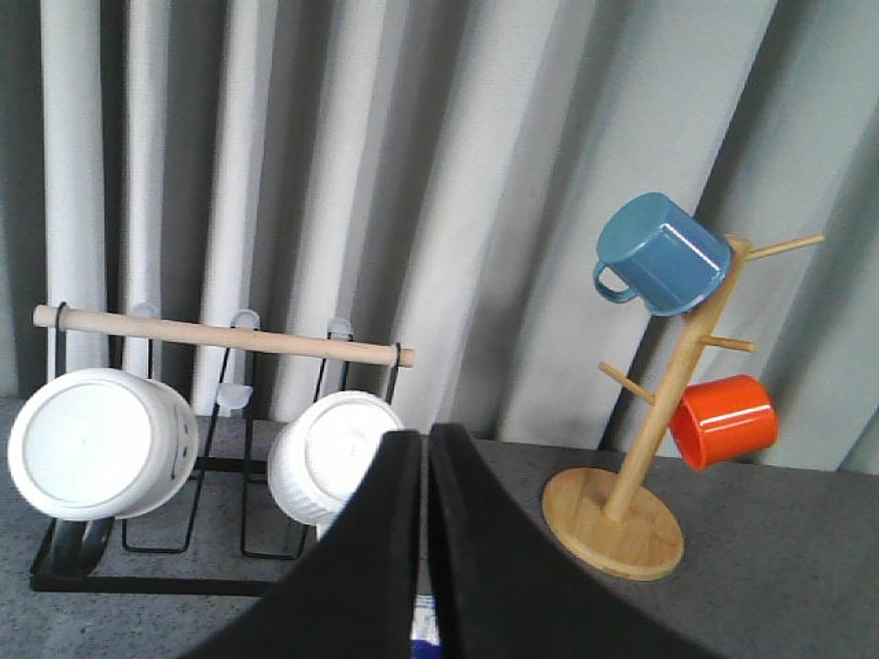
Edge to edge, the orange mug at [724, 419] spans 8.4 cm.
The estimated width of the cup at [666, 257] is 8.8 cm.
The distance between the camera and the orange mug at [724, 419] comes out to 55.7 cm.
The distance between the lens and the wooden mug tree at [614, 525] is 60.9 cm.
